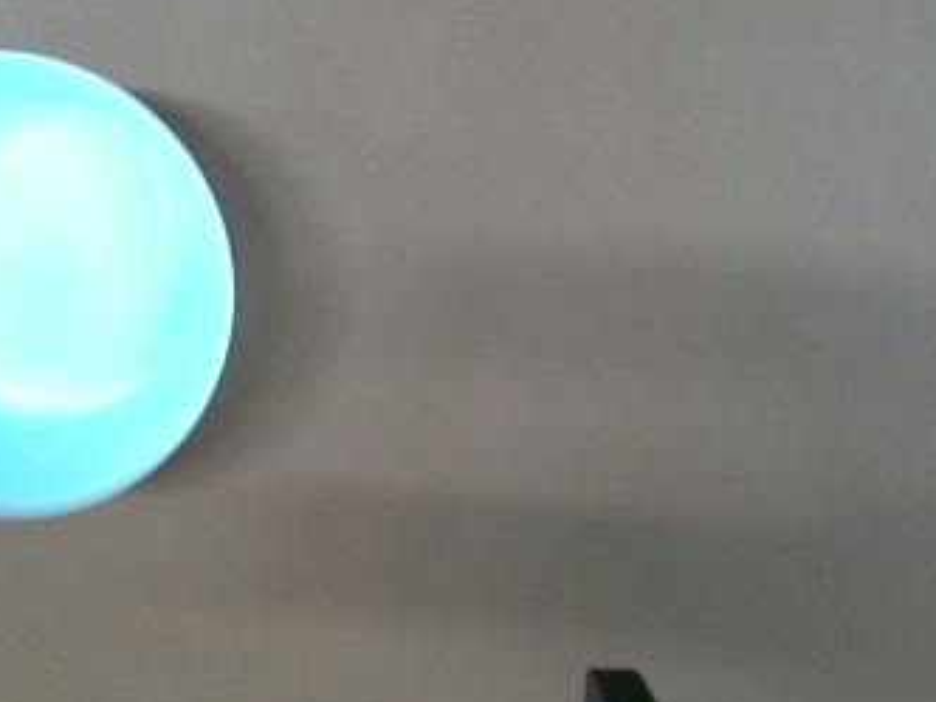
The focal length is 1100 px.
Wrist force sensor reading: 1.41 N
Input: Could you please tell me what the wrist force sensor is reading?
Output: The wrist force sensor is reading 1.41 N.
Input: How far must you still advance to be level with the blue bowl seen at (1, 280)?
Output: 16.2 cm
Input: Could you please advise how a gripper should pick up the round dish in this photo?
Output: Grip it gently by the rim and keep it level as you lift.
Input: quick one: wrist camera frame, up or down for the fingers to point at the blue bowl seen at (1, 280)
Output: up
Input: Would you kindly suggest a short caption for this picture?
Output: Dish at the edge of a plain surface
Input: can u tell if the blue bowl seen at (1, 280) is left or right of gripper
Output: left
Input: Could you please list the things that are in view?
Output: There is a light blue round dish, a plain grey-brown surface, and a small black tip at the bottom edge.
